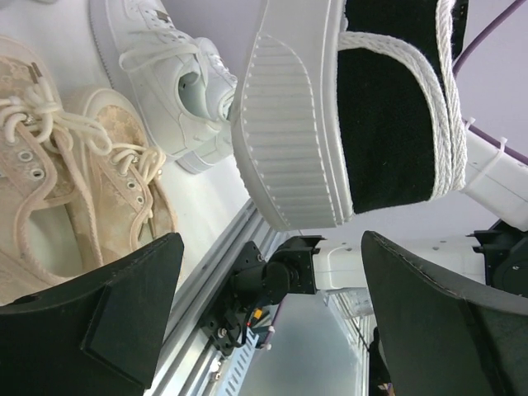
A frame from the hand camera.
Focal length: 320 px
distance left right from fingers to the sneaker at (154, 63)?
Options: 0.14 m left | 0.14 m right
0.14 m left
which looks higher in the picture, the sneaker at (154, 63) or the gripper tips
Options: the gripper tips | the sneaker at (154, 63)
the sneaker at (154, 63)
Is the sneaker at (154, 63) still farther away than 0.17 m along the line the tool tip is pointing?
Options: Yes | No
Yes
